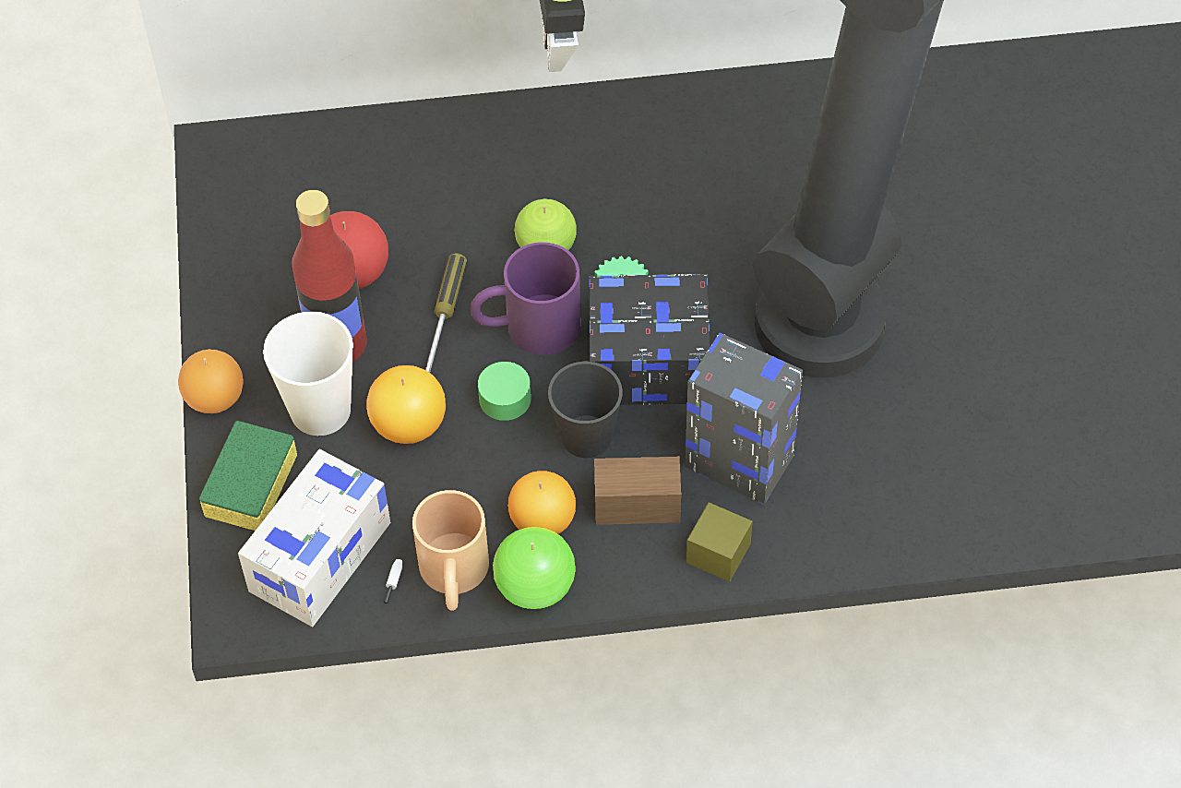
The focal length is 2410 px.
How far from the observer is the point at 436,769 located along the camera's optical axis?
3.102m

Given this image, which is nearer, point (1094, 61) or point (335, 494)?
point (335, 494)

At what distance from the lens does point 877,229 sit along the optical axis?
2.324 meters

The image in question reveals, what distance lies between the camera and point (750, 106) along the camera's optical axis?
2.614 m

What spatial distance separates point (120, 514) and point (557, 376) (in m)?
1.177

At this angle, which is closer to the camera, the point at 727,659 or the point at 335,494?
the point at 335,494

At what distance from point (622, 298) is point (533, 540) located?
281mm

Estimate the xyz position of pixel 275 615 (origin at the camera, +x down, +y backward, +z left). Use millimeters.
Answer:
(210, -2282, 298)

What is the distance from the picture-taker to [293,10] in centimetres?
253.7

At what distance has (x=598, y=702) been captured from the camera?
3.151 metres

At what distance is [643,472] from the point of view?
90.55 inches

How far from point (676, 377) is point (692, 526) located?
0.149 metres

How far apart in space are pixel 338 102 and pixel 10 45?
1304 millimetres

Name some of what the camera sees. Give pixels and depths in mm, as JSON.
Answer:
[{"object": "cup", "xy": [585, 407], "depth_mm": 2385}, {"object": "plug", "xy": [393, 578], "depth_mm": 2291}]

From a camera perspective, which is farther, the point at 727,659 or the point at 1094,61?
the point at 727,659

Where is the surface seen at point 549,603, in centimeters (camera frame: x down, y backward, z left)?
(19.6, -225.1, 3.8)

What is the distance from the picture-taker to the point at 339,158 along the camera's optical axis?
101.69 inches

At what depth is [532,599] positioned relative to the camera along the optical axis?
2238mm
